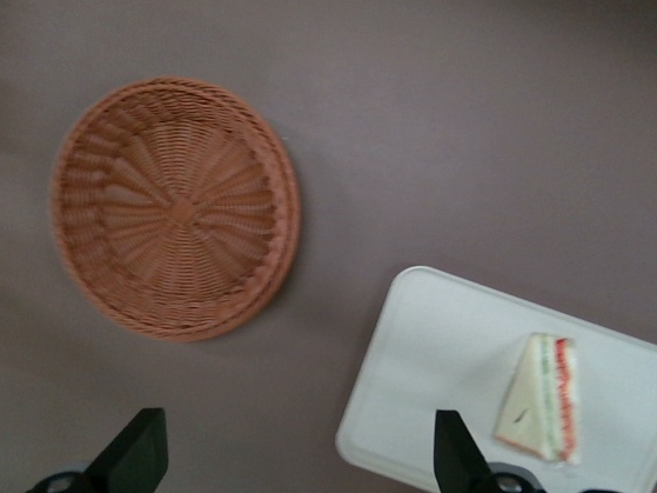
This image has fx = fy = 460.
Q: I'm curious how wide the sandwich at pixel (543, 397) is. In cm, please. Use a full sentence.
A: The real width of the sandwich at pixel (543, 397) is roughly 7.8 cm.
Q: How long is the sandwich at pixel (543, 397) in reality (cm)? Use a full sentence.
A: The estimate for the length of the sandwich at pixel (543, 397) is 13.8 cm.
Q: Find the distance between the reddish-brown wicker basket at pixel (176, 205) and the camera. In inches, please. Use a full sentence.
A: The camera is separated from the reddish-brown wicker basket at pixel (176, 205) by 21.6 in.
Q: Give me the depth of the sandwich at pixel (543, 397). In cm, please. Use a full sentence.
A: Relative to the camera, the sandwich at pixel (543, 397) sits at a depth of 51.7 cm.
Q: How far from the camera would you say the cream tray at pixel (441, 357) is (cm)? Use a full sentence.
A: In camera coordinates, the cream tray at pixel (441, 357) has a depth of 55.2 cm.
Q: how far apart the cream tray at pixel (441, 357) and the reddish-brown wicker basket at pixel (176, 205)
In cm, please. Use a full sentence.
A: As the crow flies, the cream tray at pixel (441, 357) to the reddish-brown wicker basket at pixel (176, 205) is 36.8 cm.
